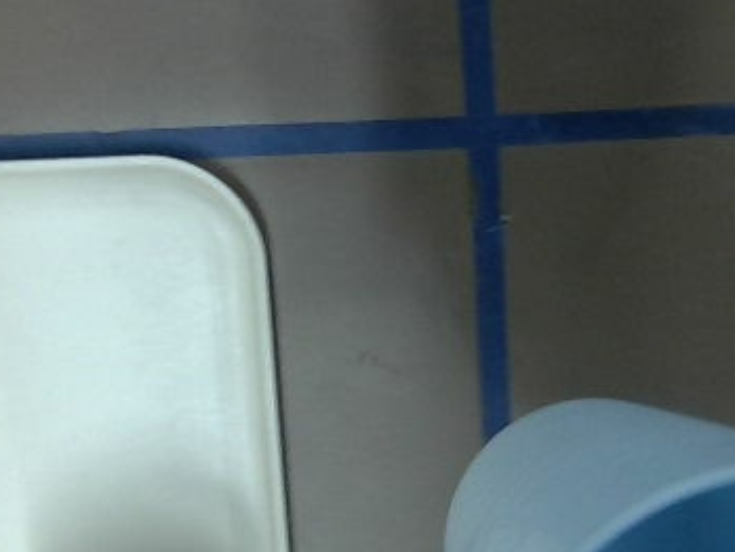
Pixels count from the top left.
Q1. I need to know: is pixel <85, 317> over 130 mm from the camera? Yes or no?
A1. Yes.

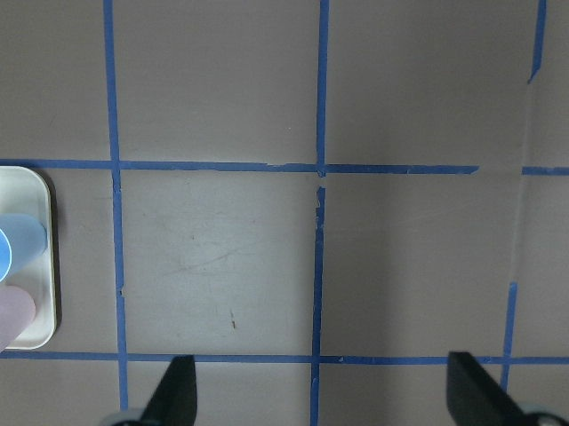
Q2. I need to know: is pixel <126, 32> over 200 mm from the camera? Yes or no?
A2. Yes.

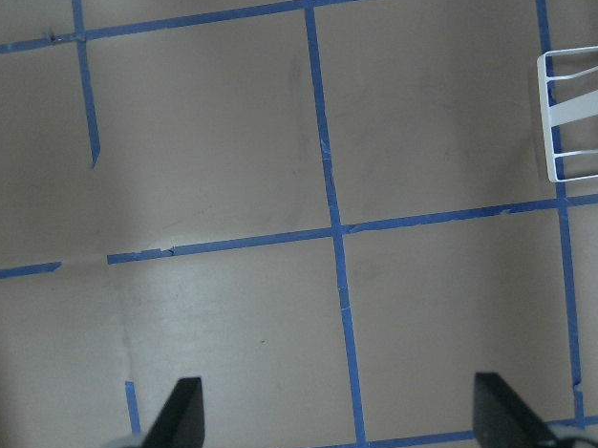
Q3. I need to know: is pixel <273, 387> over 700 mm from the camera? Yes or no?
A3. No.

